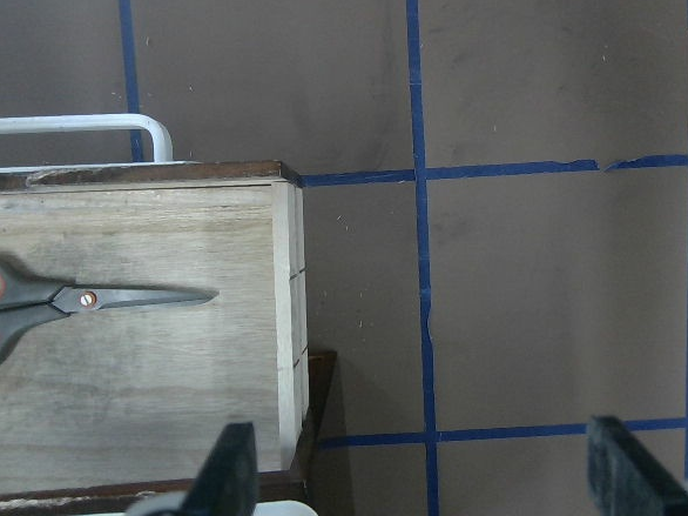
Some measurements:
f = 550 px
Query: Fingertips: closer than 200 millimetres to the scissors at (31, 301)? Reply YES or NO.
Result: NO
